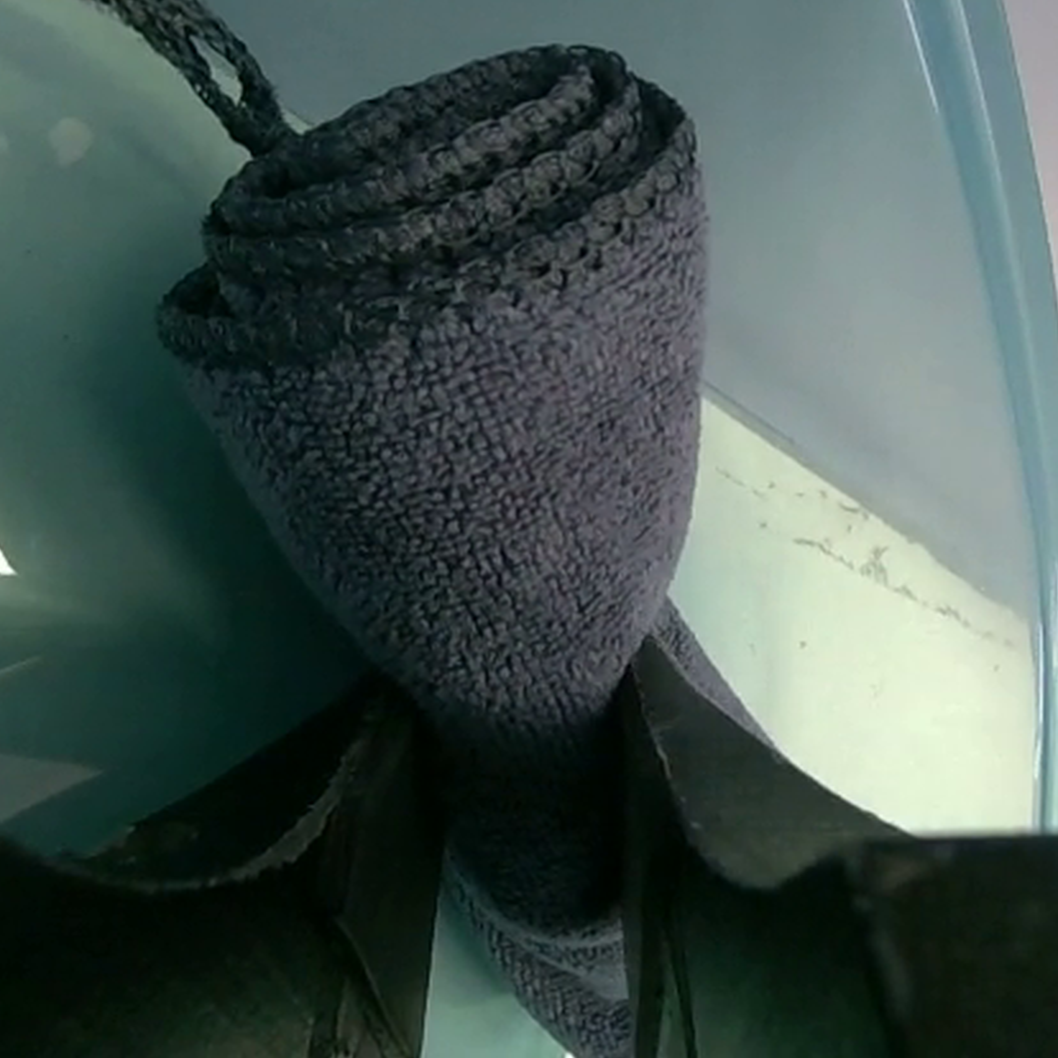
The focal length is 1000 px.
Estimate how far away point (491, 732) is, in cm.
10.4
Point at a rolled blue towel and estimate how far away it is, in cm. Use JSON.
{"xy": [456, 397], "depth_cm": 8.0}
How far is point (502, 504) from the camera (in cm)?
8.8
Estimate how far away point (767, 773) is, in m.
0.086
